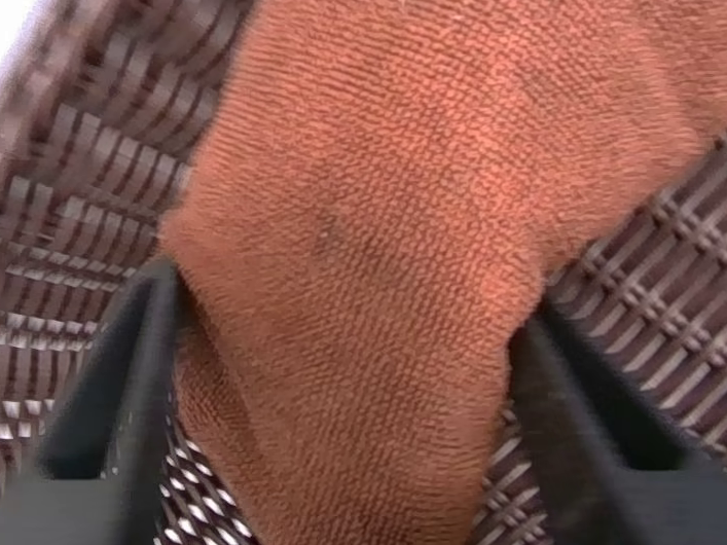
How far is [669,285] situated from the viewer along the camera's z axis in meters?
0.168

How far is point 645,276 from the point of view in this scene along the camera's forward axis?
17.0 cm

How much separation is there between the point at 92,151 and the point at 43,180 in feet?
0.041

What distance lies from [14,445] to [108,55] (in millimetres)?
98

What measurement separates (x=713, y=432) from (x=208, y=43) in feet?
0.476

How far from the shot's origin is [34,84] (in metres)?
0.130

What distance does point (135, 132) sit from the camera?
0.486ft

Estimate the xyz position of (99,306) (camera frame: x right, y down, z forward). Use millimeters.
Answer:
(-73, 9, 174)

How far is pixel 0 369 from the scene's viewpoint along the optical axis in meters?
0.158

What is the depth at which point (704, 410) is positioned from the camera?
16.2 cm

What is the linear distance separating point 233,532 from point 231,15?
0.451ft

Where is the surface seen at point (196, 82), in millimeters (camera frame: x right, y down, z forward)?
(-38, -43, 150)

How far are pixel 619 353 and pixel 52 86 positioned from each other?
0.471 feet

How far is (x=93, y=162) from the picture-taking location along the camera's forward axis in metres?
0.146

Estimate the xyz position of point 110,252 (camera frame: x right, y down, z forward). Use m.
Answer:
(-0.066, -0.005, 0.166)

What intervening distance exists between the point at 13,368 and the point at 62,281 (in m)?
0.026

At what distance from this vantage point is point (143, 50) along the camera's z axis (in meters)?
0.137

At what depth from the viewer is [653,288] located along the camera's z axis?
6.68 inches

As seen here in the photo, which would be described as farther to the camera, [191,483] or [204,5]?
[191,483]
